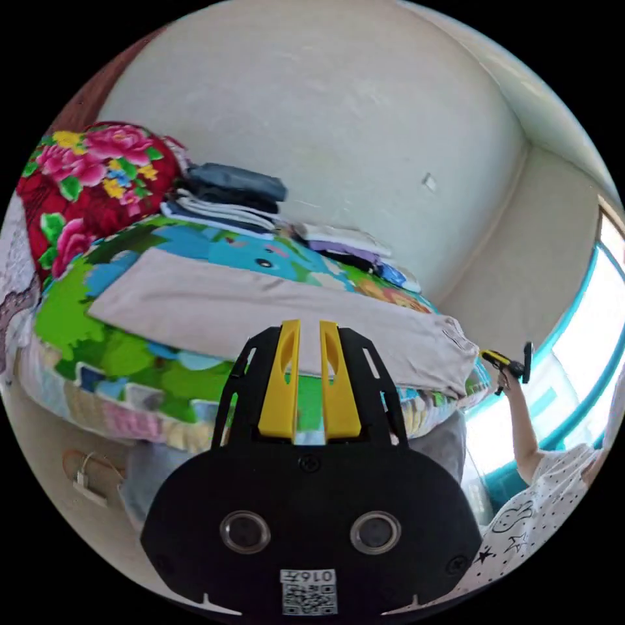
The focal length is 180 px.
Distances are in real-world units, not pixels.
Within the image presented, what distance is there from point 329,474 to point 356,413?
28 millimetres

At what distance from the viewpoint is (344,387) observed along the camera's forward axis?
76 mm

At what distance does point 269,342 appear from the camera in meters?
0.099

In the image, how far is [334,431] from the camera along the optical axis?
6.1 centimetres

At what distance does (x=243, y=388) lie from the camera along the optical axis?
0.074m

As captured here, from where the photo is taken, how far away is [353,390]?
7.5cm

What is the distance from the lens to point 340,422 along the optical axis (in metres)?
0.063

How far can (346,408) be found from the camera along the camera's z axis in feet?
0.223

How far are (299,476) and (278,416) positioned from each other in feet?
0.087

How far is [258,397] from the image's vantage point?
7.1 cm

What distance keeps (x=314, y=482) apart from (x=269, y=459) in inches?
0.61

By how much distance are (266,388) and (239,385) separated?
1.3 centimetres

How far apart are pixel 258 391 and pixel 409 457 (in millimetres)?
63

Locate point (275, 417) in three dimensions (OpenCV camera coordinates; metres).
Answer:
(-0.015, 0.038, 0.065)

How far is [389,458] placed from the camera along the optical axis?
4.5 centimetres

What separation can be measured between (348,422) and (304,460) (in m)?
0.023

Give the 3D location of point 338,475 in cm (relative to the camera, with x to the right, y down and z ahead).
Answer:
(0.7, 4.6, 4.2)

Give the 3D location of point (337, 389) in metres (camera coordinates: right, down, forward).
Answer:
(0.010, 0.030, 0.076)
